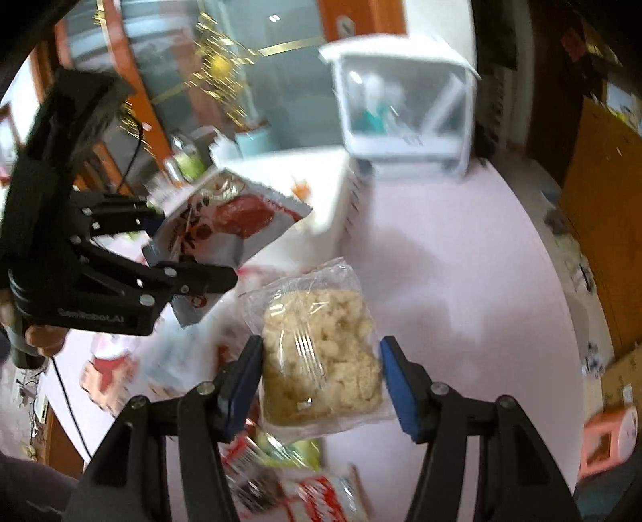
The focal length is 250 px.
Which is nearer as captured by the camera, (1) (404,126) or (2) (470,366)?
(2) (470,366)

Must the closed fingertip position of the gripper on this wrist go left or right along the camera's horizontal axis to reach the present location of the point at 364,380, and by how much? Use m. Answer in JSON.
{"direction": "right", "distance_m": 0.018}

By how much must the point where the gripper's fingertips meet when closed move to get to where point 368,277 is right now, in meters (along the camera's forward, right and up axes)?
(0.203, 0.063, 0.035)

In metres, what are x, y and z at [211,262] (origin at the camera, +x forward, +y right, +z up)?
(0.136, -0.066, 0.008)

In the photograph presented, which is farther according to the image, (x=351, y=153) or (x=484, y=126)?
(x=484, y=126)

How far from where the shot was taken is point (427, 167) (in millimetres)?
433

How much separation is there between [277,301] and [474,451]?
250 millimetres

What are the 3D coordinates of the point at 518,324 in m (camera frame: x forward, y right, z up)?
(0.241, 0.258, -0.063)

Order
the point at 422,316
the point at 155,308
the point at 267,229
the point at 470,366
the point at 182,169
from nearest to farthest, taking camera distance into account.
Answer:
the point at 155,308 → the point at 267,229 → the point at 470,366 → the point at 422,316 → the point at 182,169

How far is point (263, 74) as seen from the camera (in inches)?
18.52

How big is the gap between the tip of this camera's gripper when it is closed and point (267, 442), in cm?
16.0

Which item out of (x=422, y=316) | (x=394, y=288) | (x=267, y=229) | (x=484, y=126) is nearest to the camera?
(x=267, y=229)

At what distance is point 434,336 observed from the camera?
0.26m

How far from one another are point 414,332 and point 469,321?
0.07m

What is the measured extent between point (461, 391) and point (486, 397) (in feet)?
0.11

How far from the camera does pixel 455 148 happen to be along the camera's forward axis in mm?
377

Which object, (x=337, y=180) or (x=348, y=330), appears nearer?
(x=348, y=330)

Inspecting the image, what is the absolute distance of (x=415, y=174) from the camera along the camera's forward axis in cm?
45.0

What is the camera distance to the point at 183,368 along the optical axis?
0.823ft

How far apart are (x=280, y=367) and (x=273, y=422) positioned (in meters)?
0.03

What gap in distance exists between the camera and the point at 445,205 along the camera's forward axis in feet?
1.32

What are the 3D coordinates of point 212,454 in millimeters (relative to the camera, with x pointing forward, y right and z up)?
(47, -29, -47)

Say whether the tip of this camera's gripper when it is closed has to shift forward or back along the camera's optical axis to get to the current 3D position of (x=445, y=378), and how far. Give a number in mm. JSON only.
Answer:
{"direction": "forward", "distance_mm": 99}

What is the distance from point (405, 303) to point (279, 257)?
7.15 inches

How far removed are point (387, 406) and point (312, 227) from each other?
0.22m

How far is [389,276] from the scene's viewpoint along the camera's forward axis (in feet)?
1.07

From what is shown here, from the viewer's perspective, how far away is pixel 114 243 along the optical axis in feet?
1.90
